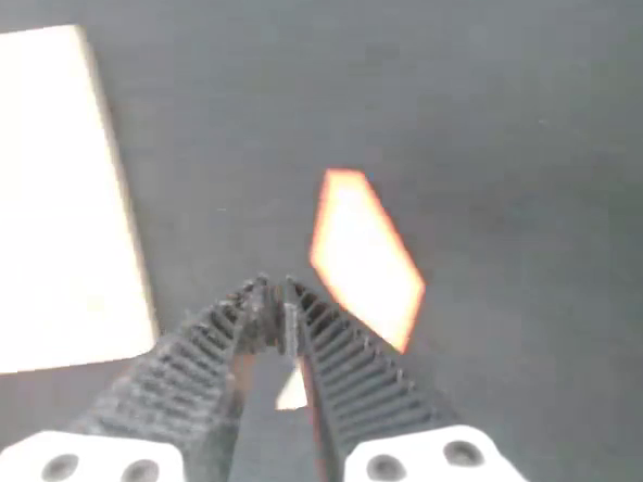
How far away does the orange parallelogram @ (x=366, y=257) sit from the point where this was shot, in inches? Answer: Roughly 7.6 inches from the viewpoint.
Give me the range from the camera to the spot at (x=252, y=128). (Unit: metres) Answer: Depth: 0.182 metres.
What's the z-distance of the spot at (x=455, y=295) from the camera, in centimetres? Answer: The spot at (x=455, y=295) sits about 19.6 centimetres away.
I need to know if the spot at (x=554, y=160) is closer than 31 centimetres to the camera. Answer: Yes
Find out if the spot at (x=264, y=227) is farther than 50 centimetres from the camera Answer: No
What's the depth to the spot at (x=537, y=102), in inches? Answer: Estimated at 7.3 inches.
